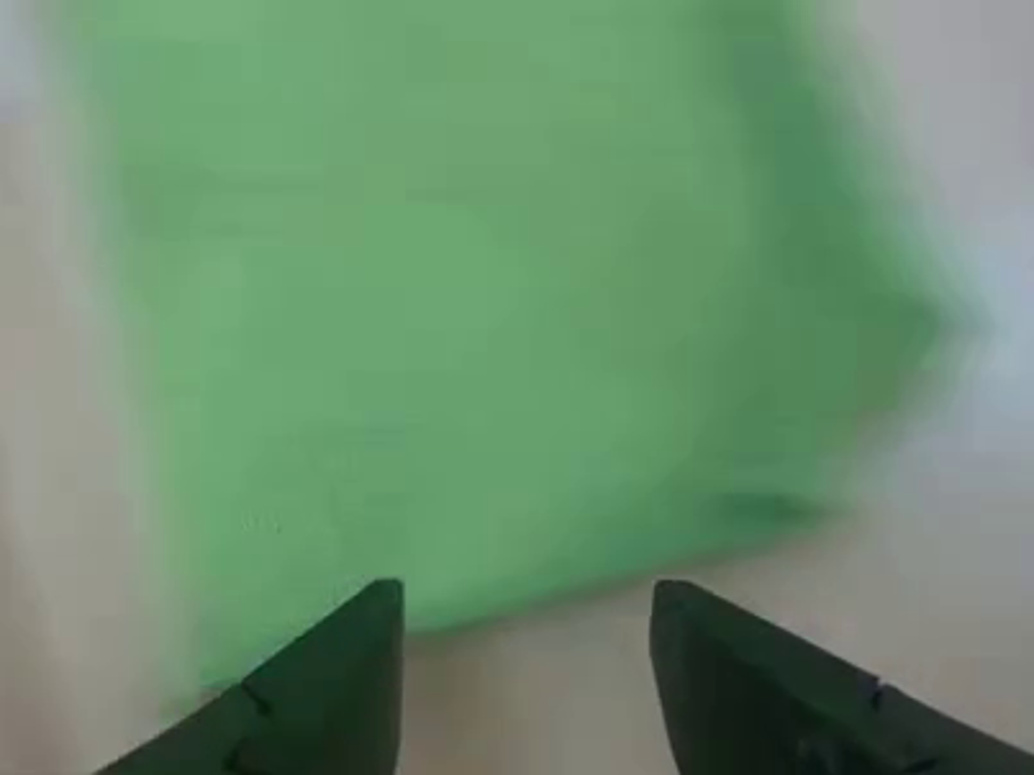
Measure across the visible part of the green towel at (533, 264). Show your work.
Physical size ≈ 15.9 cm
Edges: (131, 344), (881, 196)
Apparent size = sqrt((881 - 131)^2 + (344 - 196)^2) = 764 px
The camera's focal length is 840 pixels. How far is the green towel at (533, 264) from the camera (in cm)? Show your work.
Depth = focal length * physical size / apparent size = 840 * 15.9 / 764 = 17.5 cm
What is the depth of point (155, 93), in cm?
20.5
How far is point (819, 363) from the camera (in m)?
0.141
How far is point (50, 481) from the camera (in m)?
0.200
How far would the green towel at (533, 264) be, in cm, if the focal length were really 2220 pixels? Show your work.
Depth = focal length * physical size / apparent size = 2220 * 15.9 / 764 = 46.2 cm
